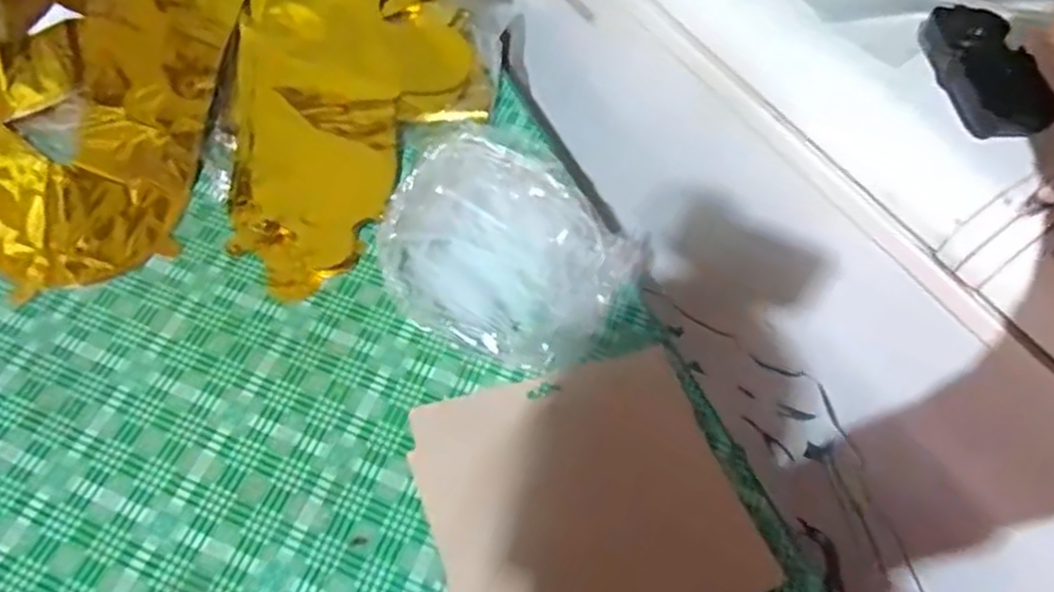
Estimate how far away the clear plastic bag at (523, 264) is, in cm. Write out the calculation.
Edges: (404, 174), (600, 335)
True span ≈ 19.0 cm
Span in the image = sqrt((600 - 404)^2 + (335 - 174)^2) = 254 px
Focal length ≈ 720 px
Depth = focal length * true span / span in the image = 720 * 19.0 / 254 = 53.9 cm
